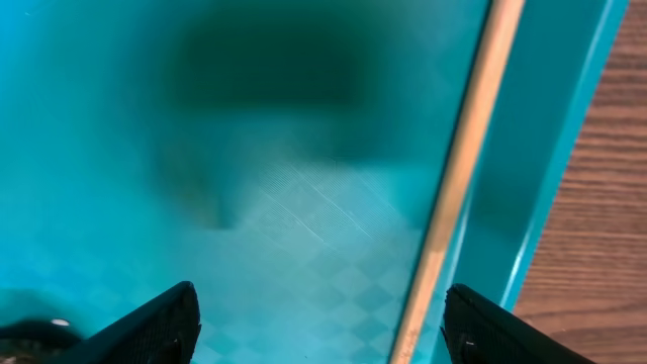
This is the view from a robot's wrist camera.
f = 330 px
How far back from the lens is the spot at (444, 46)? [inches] 3.5in
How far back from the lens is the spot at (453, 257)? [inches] 4.7in
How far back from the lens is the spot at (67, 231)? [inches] 4.6in
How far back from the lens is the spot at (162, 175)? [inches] 4.2in
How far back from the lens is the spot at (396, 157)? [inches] 4.1in
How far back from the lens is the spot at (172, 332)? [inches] 3.1in
